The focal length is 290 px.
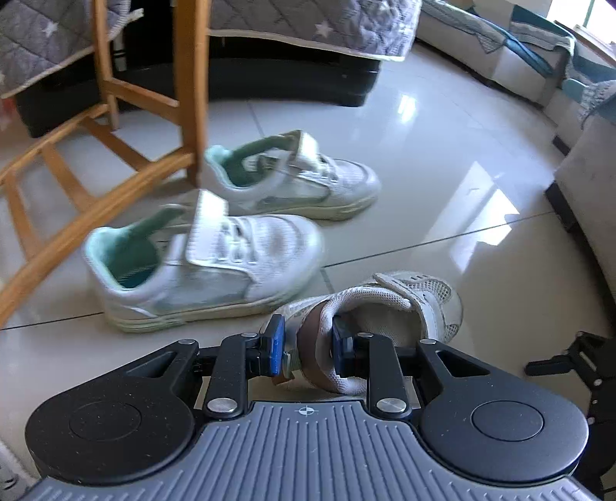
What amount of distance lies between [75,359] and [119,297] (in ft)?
0.29

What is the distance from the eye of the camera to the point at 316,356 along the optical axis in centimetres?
11.9

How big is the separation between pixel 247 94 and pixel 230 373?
452 mm

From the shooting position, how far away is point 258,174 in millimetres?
234

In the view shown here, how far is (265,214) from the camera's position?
0.25 metres

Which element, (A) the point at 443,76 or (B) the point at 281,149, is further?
(A) the point at 443,76

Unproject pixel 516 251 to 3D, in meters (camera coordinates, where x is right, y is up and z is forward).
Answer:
(0.295, 0.003, 0.324)

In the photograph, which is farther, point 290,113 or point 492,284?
point 290,113

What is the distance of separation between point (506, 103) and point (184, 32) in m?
1.25

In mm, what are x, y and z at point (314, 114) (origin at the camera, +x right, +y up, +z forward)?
(16, 220, 421)

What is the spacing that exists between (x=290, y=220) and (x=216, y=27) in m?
0.31

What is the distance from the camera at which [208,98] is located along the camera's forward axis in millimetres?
398

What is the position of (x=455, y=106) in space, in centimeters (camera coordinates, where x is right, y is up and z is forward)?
(39.2, 37.9, 60.5)

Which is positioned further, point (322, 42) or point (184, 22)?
point (322, 42)

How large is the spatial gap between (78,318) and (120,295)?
0.08 metres

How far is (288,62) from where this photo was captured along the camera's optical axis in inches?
14.44

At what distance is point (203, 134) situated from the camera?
0.24 m

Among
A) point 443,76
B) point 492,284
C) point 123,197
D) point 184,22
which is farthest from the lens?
point 443,76

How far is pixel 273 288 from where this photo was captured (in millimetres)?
207

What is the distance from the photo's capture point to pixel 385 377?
6.9cm

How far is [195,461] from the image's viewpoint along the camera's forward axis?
1.61 inches

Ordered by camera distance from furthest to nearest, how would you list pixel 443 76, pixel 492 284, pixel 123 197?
pixel 443 76 > pixel 492 284 > pixel 123 197

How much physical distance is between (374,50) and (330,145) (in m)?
0.16
